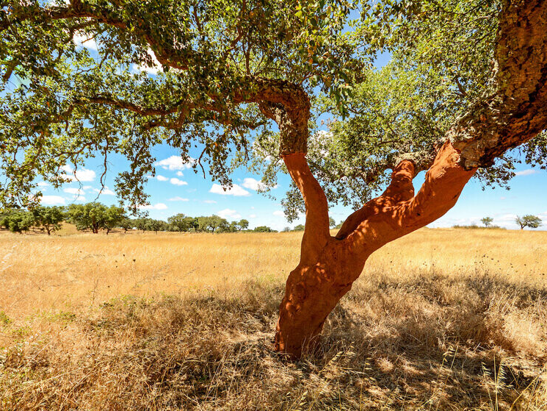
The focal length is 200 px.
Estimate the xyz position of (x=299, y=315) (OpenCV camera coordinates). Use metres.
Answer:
(0.49, 2.12, 3.93)

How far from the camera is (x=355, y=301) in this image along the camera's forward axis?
6.22m

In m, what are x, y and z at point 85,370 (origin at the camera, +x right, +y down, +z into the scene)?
(-2.75, 2.41, 2.77)

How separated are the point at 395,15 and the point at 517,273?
449 inches

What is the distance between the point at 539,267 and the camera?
9.98m

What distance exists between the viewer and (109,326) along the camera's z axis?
157 inches

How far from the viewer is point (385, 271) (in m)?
8.87

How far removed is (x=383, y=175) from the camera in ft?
21.0

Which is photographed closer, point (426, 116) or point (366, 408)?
point (366, 408)

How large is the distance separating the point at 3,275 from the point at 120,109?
8126 mm

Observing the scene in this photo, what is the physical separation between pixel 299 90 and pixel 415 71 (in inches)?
178

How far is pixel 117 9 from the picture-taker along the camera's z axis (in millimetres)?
3107

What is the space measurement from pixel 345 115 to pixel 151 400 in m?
4.28

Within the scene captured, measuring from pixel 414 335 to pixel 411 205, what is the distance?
11.6 feet

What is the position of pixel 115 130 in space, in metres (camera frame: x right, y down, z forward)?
(-4.42, -2.09, 5.35)

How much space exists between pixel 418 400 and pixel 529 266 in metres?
12.1

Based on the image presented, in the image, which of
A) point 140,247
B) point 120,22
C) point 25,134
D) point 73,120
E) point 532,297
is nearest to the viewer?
point 120,22

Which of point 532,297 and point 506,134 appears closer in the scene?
point 506,134

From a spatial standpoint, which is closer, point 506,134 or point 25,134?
point 506,134

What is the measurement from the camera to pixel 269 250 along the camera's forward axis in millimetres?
14608

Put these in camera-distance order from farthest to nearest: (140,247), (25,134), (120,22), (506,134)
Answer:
(140,247), (25,134), (120,22), (506,134)

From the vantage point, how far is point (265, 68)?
200 inches

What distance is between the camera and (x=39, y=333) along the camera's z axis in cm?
326
